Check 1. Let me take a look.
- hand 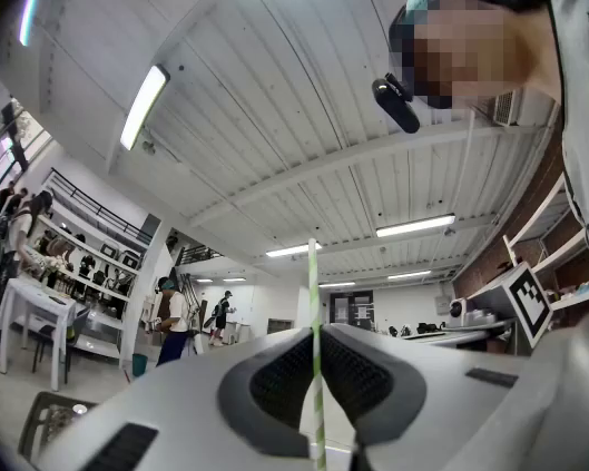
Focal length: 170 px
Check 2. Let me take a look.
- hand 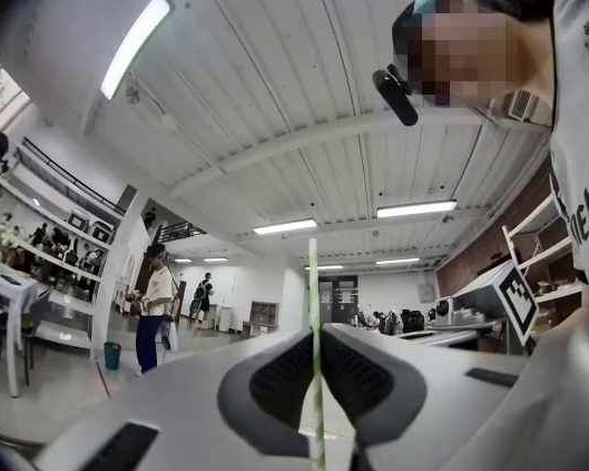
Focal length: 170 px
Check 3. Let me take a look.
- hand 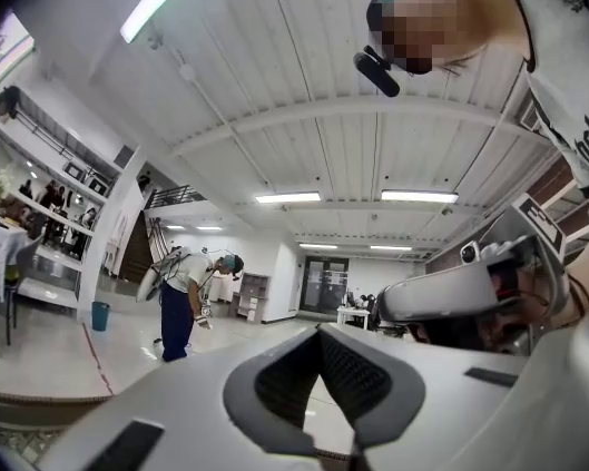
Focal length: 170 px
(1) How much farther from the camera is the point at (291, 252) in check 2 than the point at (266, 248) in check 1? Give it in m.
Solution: 0.58
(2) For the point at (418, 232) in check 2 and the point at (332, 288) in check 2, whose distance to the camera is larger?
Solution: point at (332, 288) in check 2
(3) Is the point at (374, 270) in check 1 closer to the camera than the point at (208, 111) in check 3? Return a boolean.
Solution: False
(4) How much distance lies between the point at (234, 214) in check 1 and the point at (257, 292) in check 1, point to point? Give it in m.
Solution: 2.33
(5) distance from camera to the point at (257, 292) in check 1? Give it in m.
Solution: 4.11
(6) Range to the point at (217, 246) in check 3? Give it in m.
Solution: 4.00
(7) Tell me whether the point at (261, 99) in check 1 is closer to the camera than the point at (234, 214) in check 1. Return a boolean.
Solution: True
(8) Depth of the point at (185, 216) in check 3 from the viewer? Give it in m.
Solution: 3.86
